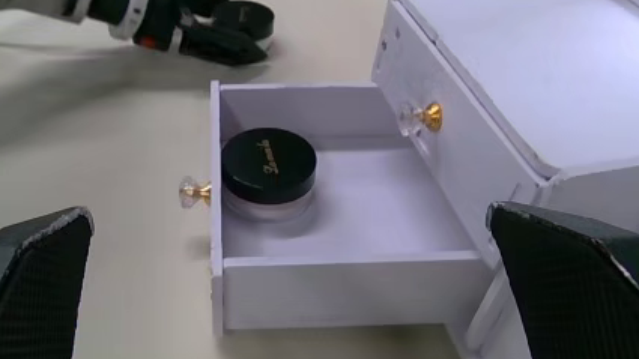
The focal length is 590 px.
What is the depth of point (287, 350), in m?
0.280
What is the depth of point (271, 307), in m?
0.274
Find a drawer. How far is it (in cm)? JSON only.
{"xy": [375, 179], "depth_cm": 36.0}
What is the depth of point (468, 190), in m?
0.252
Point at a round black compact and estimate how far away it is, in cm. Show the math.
Location: (266, 161)
Edges: (269, 128), (269, 220)
Size in the image = 220 - 128 = 92 px
Real size ≈ 5.3 cm
Distance = focal length * real size / size in the image = 590 * 5.3 / 92 = 34.0 cm
